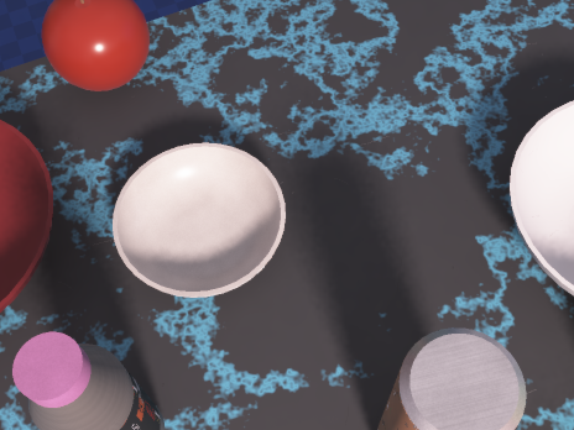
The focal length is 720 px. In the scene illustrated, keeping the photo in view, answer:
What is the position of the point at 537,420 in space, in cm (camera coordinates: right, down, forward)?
(14.7, 12.1, 42.5)

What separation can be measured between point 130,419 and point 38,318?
0.473 feet

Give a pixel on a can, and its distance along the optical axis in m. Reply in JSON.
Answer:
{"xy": [449, 408], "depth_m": 0.298}

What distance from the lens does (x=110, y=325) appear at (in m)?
0.461

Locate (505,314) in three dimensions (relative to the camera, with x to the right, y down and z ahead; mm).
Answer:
(137, 63, 457)

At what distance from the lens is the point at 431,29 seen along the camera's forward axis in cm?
56.9

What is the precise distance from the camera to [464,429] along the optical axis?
29.3 centimetres

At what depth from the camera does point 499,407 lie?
0.297 meters

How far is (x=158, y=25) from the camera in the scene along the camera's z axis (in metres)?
0.581

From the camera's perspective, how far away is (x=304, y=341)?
0.452 metres

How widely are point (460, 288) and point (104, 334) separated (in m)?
0.230

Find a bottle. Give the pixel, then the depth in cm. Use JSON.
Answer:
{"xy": [88, 403], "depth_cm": 31.8}

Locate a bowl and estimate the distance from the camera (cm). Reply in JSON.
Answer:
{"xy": [199, 220], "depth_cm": 49.1}

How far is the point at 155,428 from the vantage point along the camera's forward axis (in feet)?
1.317

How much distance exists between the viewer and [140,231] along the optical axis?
481mm
